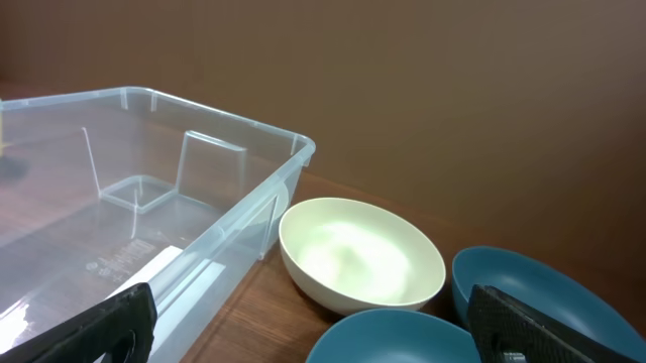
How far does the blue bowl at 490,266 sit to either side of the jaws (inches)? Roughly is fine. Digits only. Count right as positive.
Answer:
+9
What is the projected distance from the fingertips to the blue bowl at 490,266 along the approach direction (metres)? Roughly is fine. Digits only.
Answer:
0.28
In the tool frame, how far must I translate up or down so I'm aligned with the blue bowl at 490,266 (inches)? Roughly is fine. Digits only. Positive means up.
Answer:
-9
